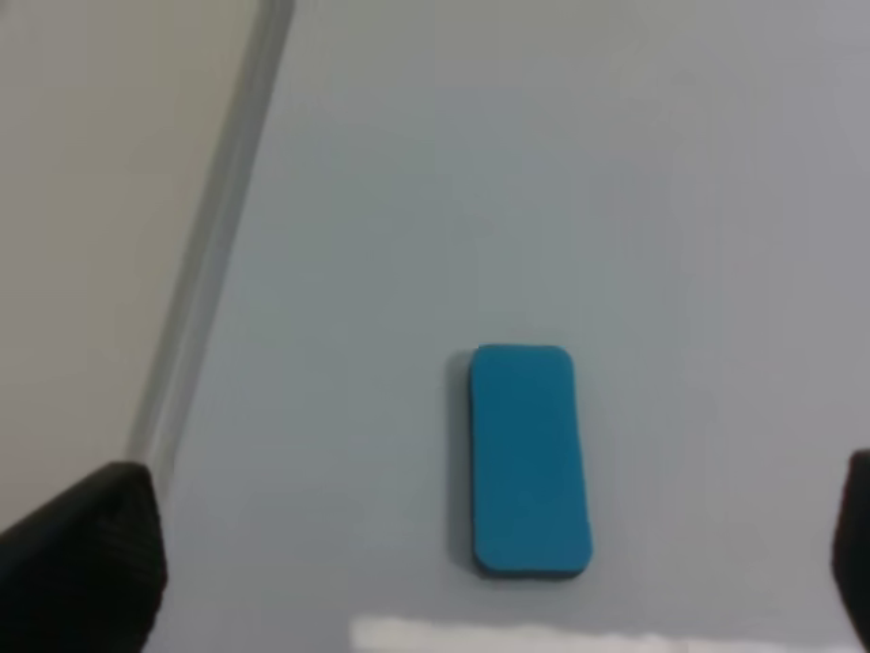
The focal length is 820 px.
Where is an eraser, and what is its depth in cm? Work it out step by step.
Pixel: (529, 464)
Opposite edges: (527, 346), (532, 577)
Size in pixels = sqrt((532 - 527)^2 + (577 - 346)^2) = 231 px
True size: about 10.2 cm
Depth = focal length * true size / size in pixels = 820 * 10.2 / 231 = 36.2 cm
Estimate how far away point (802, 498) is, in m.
0.37
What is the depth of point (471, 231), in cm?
44.5
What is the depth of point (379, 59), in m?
0.51
